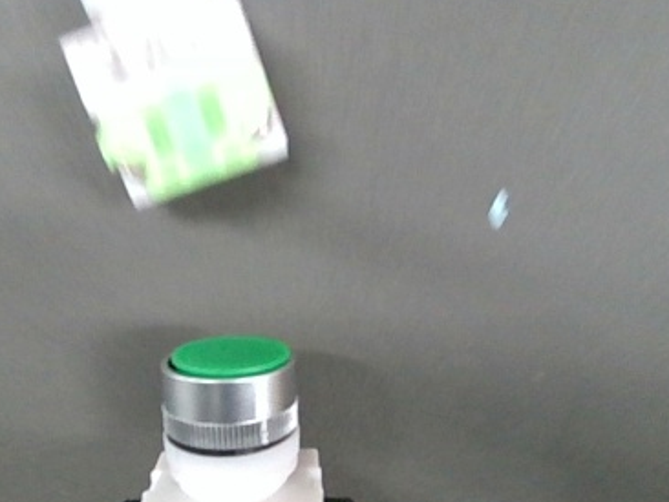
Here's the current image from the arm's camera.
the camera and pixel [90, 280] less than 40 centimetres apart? Yes.
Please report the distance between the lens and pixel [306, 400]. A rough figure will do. Somewhere near 18 centimetres.
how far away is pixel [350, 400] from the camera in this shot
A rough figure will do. It's 18 centimetres away.
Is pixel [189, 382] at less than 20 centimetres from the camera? Yes.
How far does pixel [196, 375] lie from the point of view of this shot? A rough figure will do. About 14 centimetres from the camera.
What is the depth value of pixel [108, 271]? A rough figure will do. Pixel [108, 271] sits about 18 centimetres away.
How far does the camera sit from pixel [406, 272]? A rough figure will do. Somewhere near 18 centimetres.
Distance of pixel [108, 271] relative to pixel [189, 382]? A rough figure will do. The distance is about 5 centimetres.
